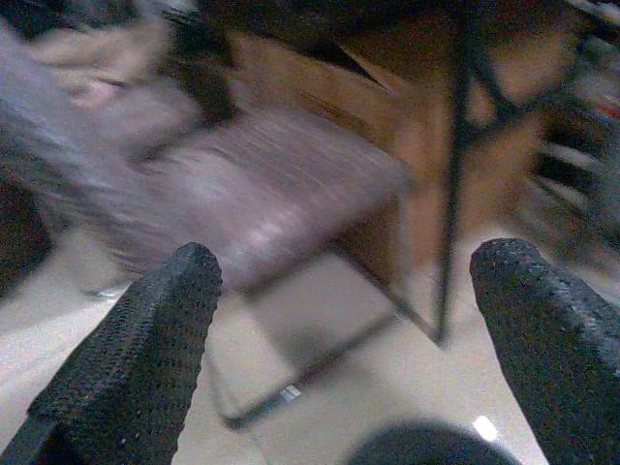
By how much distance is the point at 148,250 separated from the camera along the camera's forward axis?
48.5 cm

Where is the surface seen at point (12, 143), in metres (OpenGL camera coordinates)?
(-0.293, 0.087, -0.382)

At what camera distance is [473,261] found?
4.08 inches

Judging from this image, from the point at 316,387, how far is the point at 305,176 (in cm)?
46.5

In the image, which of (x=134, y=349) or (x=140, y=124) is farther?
(x=140, y=124)

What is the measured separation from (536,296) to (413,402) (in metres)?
0.824

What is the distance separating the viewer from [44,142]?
1.278 ft

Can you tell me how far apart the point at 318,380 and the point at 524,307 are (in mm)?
845

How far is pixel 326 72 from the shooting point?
32.97 inches

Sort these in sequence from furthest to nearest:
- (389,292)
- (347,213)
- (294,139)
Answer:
(389,292) > (294,139) > (347,213)

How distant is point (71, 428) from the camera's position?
0.052 meters

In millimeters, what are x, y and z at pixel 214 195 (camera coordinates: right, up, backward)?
(-173, 67, -699)

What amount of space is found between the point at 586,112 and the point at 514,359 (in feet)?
3.929

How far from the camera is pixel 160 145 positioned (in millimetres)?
978

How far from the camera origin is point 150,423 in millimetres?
66

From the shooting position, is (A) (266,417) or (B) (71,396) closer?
(B) (71,396)

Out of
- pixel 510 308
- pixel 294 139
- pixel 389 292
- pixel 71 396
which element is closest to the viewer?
pixel 71 396

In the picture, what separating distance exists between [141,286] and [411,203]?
2.307 feet

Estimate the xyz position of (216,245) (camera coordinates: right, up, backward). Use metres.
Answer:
(-0.144, -0.019, -0.591)

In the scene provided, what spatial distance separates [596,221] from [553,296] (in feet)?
3.364

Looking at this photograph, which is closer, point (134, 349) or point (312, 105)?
point (134, 349)

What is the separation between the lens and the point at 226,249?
0.583 meters

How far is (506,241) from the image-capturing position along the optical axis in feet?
0.298
